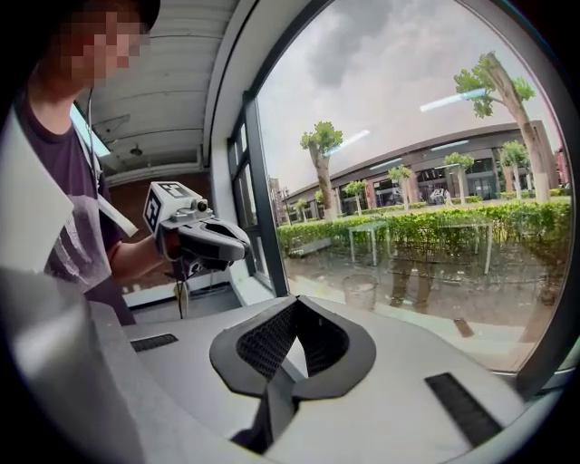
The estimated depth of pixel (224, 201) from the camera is 163.1 centimetres.
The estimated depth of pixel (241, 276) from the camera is 168.4 centimetres.
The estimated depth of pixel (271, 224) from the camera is 103.0 centimetres.
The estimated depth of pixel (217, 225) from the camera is 20.9 centimetres.
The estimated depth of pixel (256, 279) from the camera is 162.5 centimetres.
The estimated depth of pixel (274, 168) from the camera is 96.5 centimetres.
